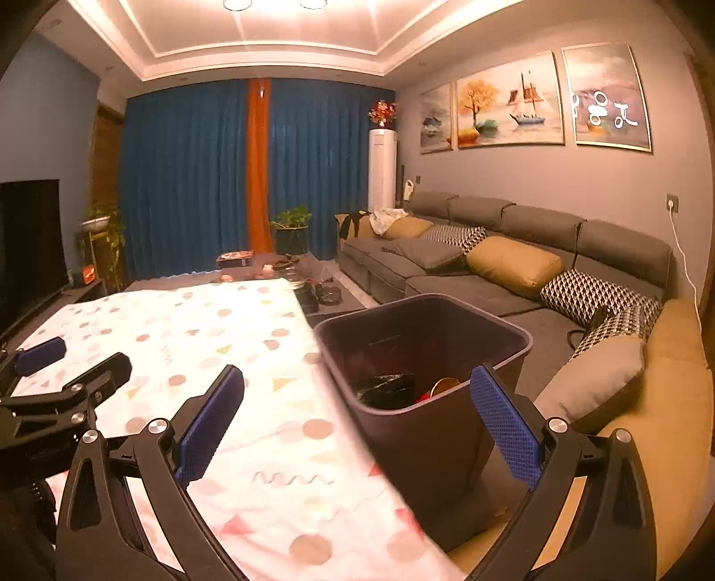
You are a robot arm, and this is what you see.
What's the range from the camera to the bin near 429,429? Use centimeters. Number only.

23.3

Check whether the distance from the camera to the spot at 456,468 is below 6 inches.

no

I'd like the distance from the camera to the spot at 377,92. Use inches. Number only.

120.2

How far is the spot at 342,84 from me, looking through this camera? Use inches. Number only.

113.5

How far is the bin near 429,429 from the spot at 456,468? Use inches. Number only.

5.0

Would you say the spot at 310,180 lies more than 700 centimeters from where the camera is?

no

